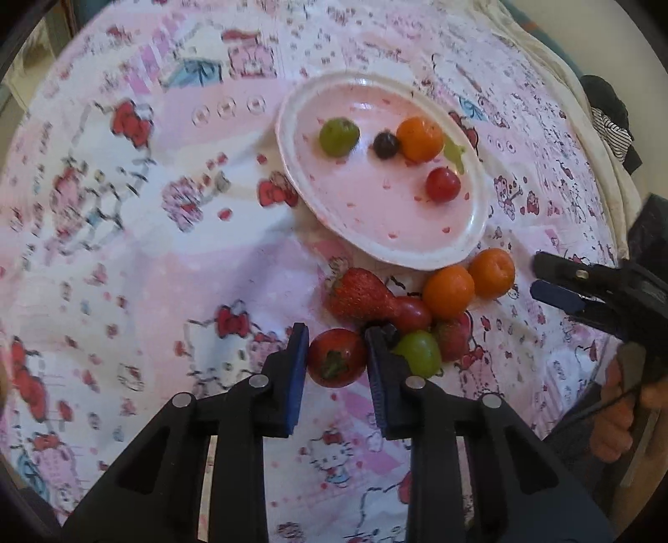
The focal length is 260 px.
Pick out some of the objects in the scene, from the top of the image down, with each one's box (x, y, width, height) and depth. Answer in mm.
- pink plate: [276, 72, 212, 198], 198 mm
- green lime: [319, 117, 41, 41], 174 mm
- dark blueberry: [373, 131, 27, 29], 198 mm
- red strawberry: [326, 268, 71, 53], 146 mm
- red strawberry: [433, 318, 36, 44], 162 mm
- green lime: [393, 330, 48, 48], 148 mm

